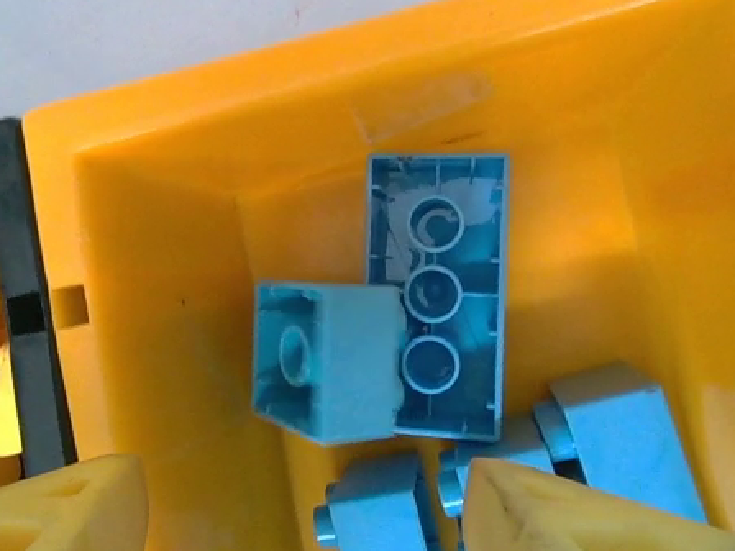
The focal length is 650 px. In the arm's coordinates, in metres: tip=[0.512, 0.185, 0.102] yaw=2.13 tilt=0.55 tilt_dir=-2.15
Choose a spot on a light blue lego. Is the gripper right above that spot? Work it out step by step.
Light blue lego: pixel (327, 384)
Going straight down, the gripper lands at: (355, 425)
Gap right in the image ≈ -0.005 m
Gap up in the image ≈ 0.009 m
Image right, in the arm's axes = (cos(yaw), sin(yaw)) = (cos(2.13), sin(2.13)) = (-0.531, 0.848)
Image up, in the arm's axes = (-sin(yaw), cos(yaw)) = (-0.848, -0.531)
Move = gap right × image right + gap up × image up = -0.005 × (-0.531, 0.848) + 0.009 × (-0.848, -0.531) = (-0.005, -0.009) m
Goal = tip + move = (0.512, 0.185) + (-0.005, -0.009) = (0.507, 0.176) m
Length of the move = √((-0.005)² + (-0.009)²) = 0.010 m
Lined up (within 0.02 m)? 0.010 < 0.02, so yes
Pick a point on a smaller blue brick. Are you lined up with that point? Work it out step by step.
Smaller blue brick: pixel (378, 520)
Going straight down, the gripper lands at: (355, 425)
Gap right in the image ≈ 0.004 m
Gap up in the image ≈ -0.022 m
Image right, in the arm's axes = (cos(yaw), sin(yaw)) = (cos(2.13), sin(2.13)) = (-0.531, 0.848)
Image up, in the arm's axes = (-sin(yaw), cos(yaw)) = (-0.848, -0.531)
Move = gap right × image right + gap up × image up = 0.004 × (-0.531, 0.848) + (-0.022) × (-0.848, -0.531) = (0.017, 0.015) m
Goal = tip + move = (0.512, 0.185) + (0.017, 0.015) = (0.529, 0.200) m
Length of the move = √(0.017² + 0.015²) = 0.023 m
Lined up (within 0.02 m)? 0.023 ≥ 0.02, so no
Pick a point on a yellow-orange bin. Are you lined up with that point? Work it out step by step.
Yellow-orange bin: pixel (645, 77)
Going straight down, the gripper lands at: (355, 425)
Gap right in the image ≈ 0.057 m
Gap up in the image ≈ 0.070 m
Image right, in the arm's axes = (cos(yaw), sin(yaw)) = (cos(2.13), sin(2.13)) = (-0.531, 0.848)
Image up, in the arm's axes = (-sin(yaw), cos(yaw)) = (-0.848, -0.531)
Move = gap right × image right + gap up × image up = 0.057 × (-0.531, 0.848) + 0.070 × (-0.848, -0.531) = (-0.090, 0.011) m
Goal = tip + move = (0.512, 0.185) + (-0.090, 0.011) = (0.422, 0.196) m
Length of the move = √((-0.090)² + 0.011²) = 0.091 m
Lined up (within 0.02 m)? 0.091 ≥ 0.02, so no
